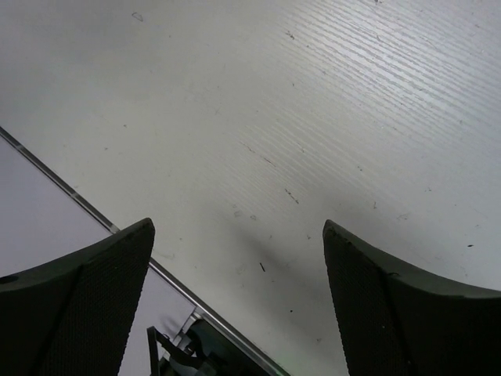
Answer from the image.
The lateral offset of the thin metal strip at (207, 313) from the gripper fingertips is 3.7cm left.
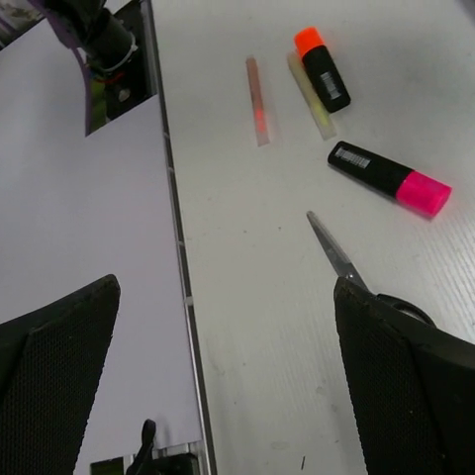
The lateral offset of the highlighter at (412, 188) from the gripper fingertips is 13.8cm right.
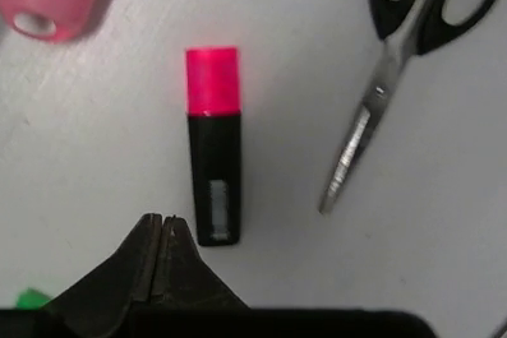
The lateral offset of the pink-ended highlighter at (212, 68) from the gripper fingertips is 1.9cm right.
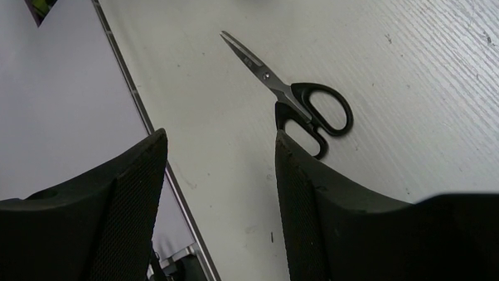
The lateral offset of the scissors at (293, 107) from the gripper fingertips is 5.7cm right.
